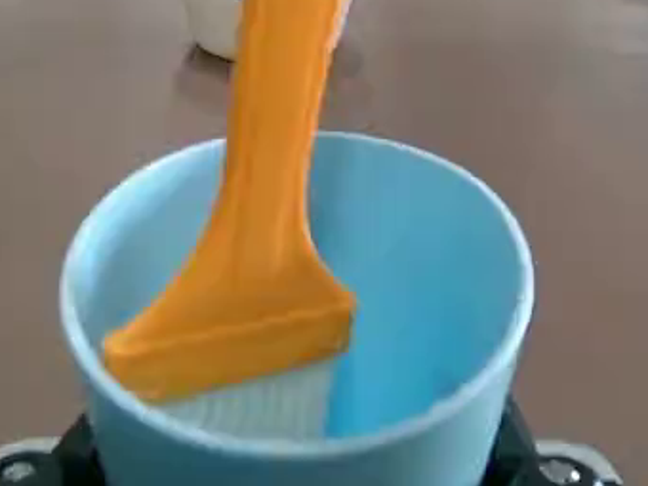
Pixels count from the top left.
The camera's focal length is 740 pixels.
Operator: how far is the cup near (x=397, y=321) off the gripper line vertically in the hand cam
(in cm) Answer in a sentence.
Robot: The end-effector-frame vertical offset from the gripper line to the cup near (x=397, y=321) comes out to 2.0cm up.
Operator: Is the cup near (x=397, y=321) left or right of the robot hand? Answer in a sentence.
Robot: In this image, the cup near (x=397, y=321) sits on the gripper's right.
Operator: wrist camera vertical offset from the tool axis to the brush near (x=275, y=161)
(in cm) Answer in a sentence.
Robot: Relative to where the jaws point in the wrist view, the brush near (x=275, y=161) is 5.6cm up.
